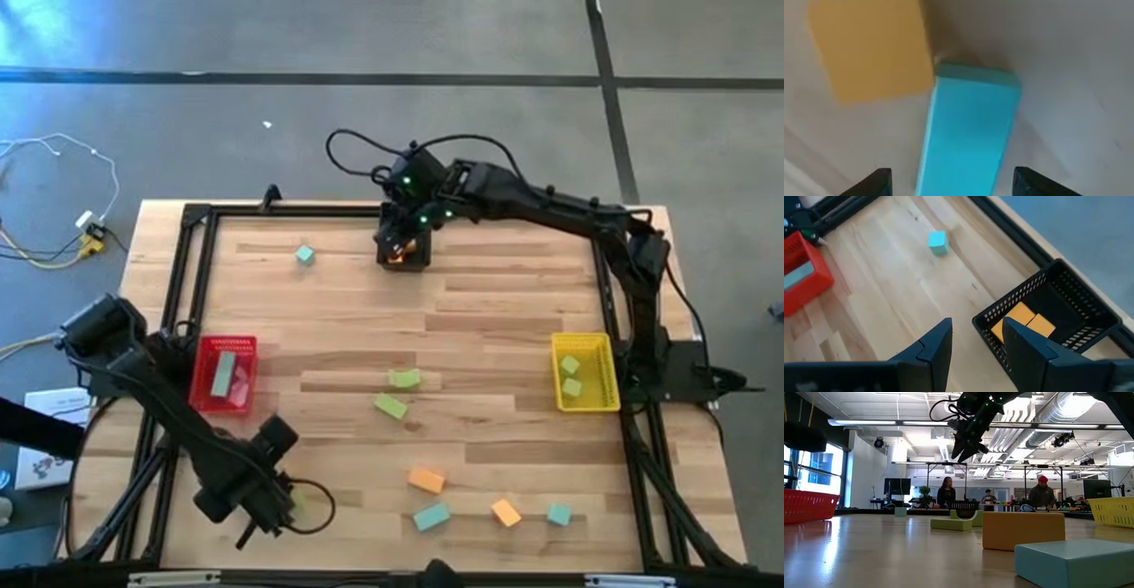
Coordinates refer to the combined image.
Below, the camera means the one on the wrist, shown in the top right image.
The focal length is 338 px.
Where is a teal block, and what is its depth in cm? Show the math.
Position in the image: (966, 145)
Endpoints: (925, 137), (1004, 150)
Apparent size = √((1004 − 925)² + (150 − 137)²) = 80 px
Real size ≈ 2.9 cm
Depth = focal length × real size ÷ apparent size = 338 × 2.9 ÷ 80 = 12.3 cm
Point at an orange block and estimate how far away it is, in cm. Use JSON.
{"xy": [873, 35], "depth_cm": 8.9}
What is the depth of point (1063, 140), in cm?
13.9
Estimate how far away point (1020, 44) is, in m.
0.120
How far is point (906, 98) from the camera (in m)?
0.131
